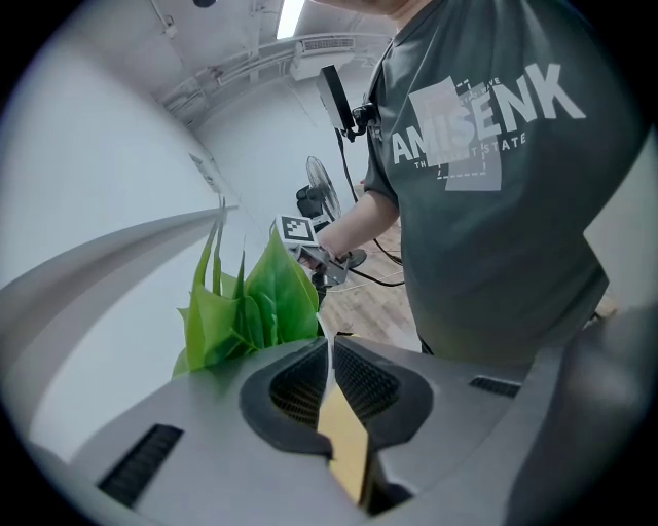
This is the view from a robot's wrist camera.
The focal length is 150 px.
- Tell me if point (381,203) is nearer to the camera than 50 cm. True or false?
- True.
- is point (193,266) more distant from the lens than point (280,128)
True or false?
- False.
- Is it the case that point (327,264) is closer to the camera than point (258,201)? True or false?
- True.
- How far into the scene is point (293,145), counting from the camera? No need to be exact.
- Approx. 219 cm.
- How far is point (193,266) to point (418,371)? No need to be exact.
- Approx. 113 cm.
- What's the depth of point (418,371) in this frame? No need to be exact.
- Approx. 5 cm.
